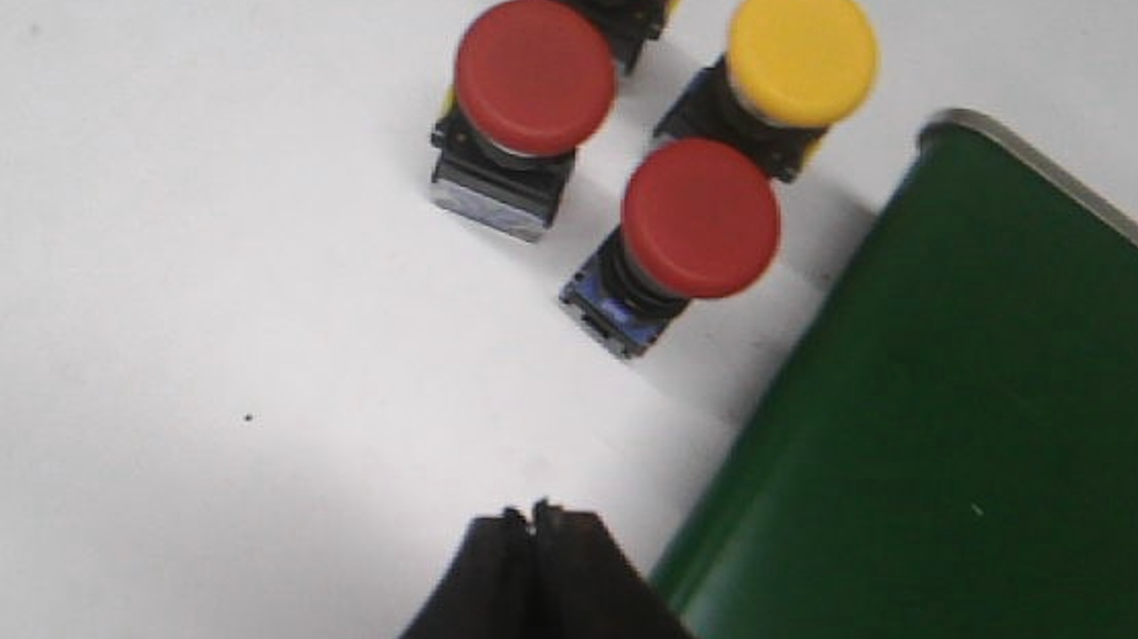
To move the yellow button at (802, 42) onto the spot where the red button at (533, 77) is, which way and how far in camera left/right, up/down and forward/back? Use cm. 6.6 cm left, 1.2 cm down, 1.3 cm back.
Does the red button at (533, 77) measure wider than 1.9 cm? Write 1 for yes and 0 for no. 1
